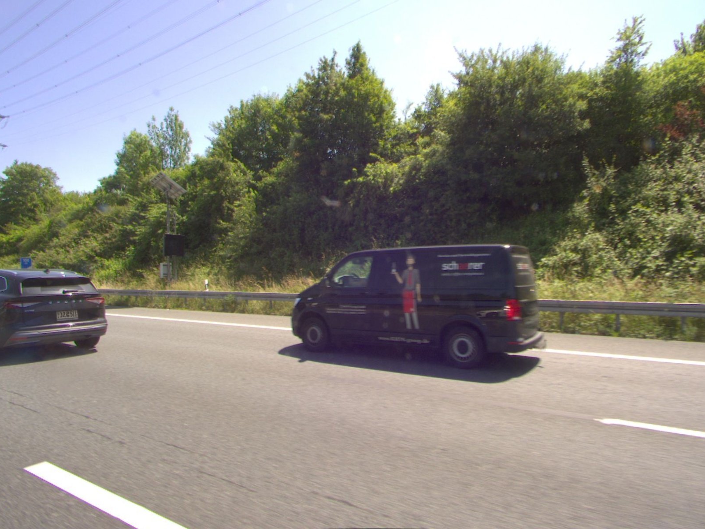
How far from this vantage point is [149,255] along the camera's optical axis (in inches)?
1154

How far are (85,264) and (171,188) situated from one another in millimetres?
11968

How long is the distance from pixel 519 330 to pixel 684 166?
14.3 metres

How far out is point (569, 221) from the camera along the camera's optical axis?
56.4 feet

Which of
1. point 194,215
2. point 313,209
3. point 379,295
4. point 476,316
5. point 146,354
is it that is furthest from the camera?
point 194,215

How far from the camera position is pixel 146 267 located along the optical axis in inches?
1113

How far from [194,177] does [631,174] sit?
92.2ft

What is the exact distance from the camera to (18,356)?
8300 mm

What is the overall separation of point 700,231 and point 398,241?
11723mm

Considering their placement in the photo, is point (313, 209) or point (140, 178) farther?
point (140, 178)

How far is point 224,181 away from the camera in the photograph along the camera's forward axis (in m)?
27.9

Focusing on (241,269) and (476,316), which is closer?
(476,316)

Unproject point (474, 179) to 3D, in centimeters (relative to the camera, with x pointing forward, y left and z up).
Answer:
(1835, -522, 351)

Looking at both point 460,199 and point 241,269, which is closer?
point 460,199

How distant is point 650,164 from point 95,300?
19.1m

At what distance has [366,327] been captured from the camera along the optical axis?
25.4 ft

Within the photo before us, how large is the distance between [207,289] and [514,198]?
1400cm

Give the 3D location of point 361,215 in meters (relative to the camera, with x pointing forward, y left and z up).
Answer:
(21.60, -0.45, 2.35)

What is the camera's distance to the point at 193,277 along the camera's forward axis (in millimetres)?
24583

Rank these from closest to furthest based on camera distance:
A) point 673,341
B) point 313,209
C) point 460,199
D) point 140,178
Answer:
point 673,341 < point 460,199 < point 313,209 < point 140,178

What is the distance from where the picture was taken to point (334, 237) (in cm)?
2273

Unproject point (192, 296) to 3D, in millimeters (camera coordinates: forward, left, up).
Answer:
(19917, 7205, -1413)

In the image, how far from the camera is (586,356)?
7.63 metres
